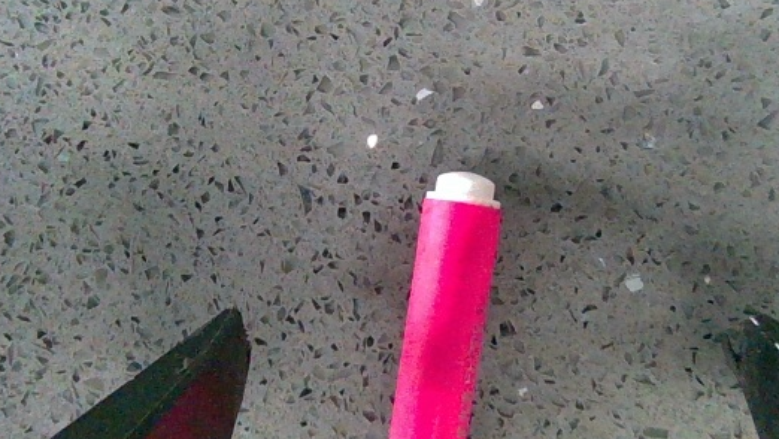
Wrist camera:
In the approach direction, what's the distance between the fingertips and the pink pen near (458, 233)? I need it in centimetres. 1.7 centimetres.
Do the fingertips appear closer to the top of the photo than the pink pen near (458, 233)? No.
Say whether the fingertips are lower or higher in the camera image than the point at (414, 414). Higher.
